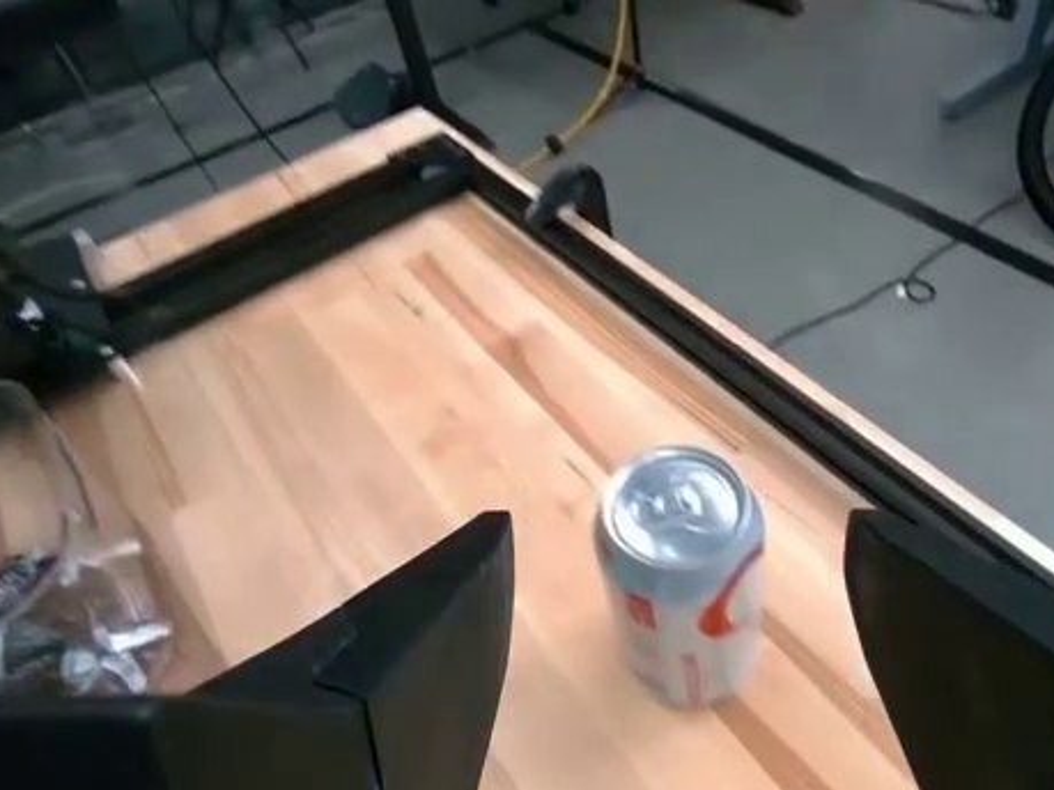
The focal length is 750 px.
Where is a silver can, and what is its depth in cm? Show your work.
Position in the image: (680, 515)
Edges: (605, 576), (761, 576)
Apparent size = 761 - 605 = 156 px
True size ≈ 5.9 cm
Distance from the camera = focal length * true size / apparent size = 750 * 5.9 / 156 = 28.4 cm
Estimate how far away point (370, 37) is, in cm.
311.9
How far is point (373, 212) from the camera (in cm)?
64.0
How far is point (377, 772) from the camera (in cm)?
6.0
